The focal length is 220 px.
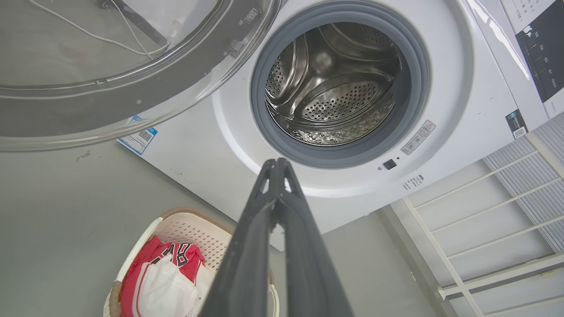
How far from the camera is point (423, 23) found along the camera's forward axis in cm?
34.4

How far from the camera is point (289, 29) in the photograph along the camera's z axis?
379 mm

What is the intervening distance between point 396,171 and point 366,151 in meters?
0.090

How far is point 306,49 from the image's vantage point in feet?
2.418

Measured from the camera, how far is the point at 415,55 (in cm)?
37.0

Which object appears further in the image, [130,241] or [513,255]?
[513,255]

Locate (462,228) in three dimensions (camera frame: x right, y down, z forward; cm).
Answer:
(133.1, 55.3, 153.9)

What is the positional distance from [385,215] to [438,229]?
38.0cm

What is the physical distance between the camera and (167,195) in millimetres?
594

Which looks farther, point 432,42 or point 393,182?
point 393,182

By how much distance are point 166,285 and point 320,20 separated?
55.8 cm

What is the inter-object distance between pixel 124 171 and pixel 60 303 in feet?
0.971

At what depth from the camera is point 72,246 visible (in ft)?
1.320

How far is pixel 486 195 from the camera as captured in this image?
4.741 feet

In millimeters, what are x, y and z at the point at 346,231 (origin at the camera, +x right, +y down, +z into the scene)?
(361, 434, 1193)

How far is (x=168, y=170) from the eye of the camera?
1.926 ft

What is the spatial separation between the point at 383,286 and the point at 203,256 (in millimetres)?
1076

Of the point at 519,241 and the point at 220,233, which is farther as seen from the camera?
the point at 519,241

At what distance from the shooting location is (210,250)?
531 millimetres

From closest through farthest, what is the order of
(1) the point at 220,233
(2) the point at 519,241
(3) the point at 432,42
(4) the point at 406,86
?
(3) the point at 432,42 < (4) the point at 406,86 < (1) the point at 220,233 < (2) the point at 519,241

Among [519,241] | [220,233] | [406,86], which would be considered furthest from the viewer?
[519,241]

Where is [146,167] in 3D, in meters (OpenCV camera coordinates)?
(-0.372, 0.039, 0.599)

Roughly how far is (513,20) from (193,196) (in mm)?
785
